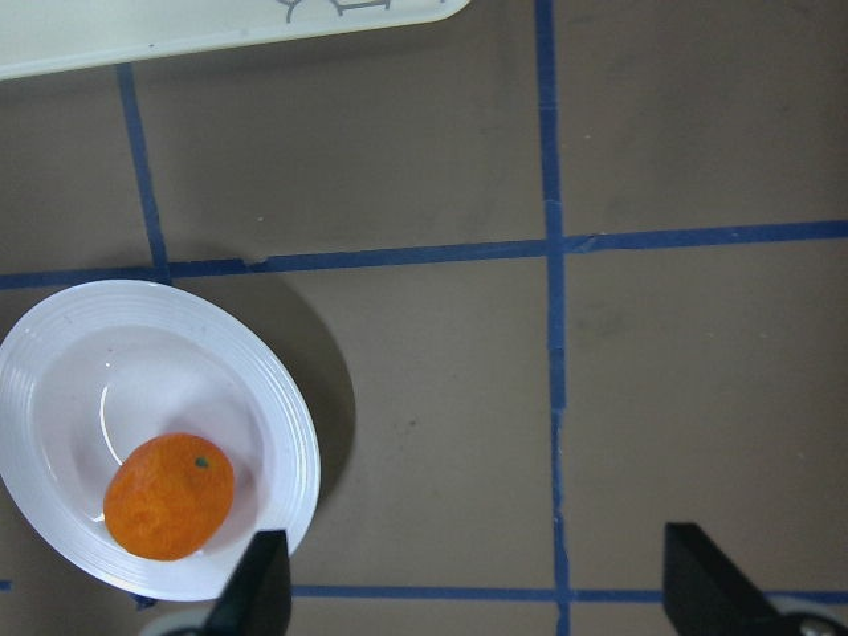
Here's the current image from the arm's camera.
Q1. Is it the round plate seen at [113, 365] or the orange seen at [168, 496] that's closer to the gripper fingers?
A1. the orange

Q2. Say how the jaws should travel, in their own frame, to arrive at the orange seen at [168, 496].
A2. left: 0.167 m / down: 0.067 m / forward: 0.201 m

